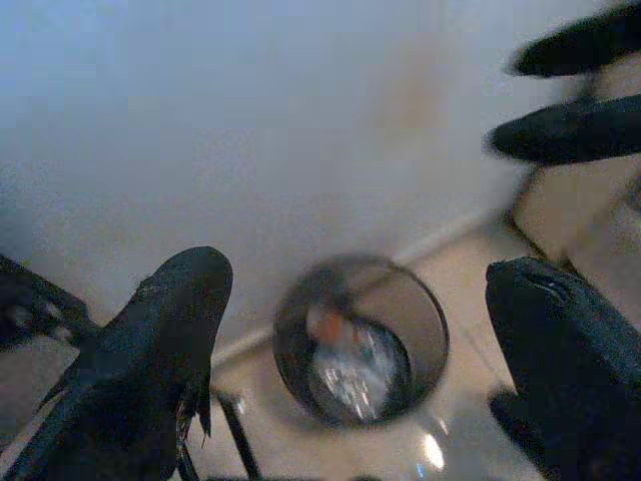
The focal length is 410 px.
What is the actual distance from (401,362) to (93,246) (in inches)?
22.91

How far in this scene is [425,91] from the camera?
0.45 m

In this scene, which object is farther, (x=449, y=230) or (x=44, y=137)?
(x=449, y=230)

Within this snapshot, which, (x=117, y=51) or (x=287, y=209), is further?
(x=287, y=209)

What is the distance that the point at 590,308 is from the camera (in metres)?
0.07

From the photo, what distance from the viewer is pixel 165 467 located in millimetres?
70

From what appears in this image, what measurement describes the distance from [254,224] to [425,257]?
50.4 centimetres

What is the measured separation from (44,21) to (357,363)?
70.3 centimetres

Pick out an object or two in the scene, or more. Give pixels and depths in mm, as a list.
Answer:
- bin [433, 330]: 652 mm

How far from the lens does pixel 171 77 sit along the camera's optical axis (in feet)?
0.95

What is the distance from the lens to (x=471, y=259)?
885 mm

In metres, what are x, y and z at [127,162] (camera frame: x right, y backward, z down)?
(-0.157, -0.328, -0.065)

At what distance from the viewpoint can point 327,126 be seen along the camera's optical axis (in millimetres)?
419

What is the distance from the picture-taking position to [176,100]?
306 mm

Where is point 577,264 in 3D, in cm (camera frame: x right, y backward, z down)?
(53.3, -85.1, 4.3)

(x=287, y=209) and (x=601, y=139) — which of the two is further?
(x=287, y=209)

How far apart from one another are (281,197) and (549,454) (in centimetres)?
42.5

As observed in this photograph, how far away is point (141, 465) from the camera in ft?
0.21
